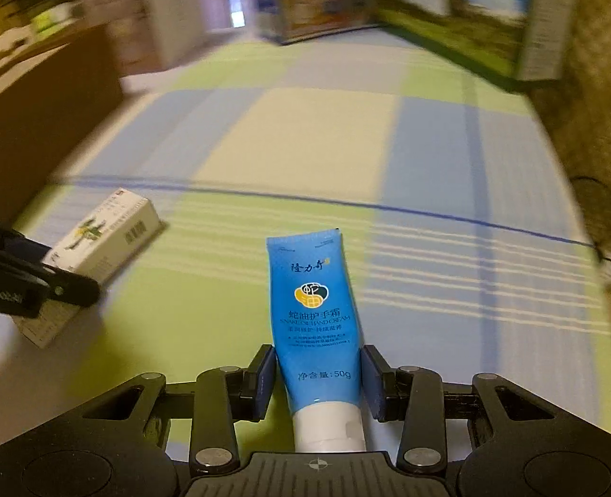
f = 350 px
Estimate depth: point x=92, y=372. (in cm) The depth of point x=92, y=372 is 17.3 centimeters.
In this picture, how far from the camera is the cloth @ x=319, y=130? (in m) The distance from the camera to the cloth @ x=319, y=130 is 0.304 meters.
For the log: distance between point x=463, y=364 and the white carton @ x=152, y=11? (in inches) Going straight from point x=463, y=364 to the white carton @ x=152, y=11 covers 21.2 inches.
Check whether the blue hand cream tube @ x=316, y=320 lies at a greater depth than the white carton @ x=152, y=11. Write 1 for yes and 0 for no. 0
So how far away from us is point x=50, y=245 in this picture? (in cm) Point x=50, y=245 has a depth from the camera of 24.8 centimeters.
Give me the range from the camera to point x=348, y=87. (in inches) From the viewpoint of this photo, point x=348, y=87 is 14.1 inches away.
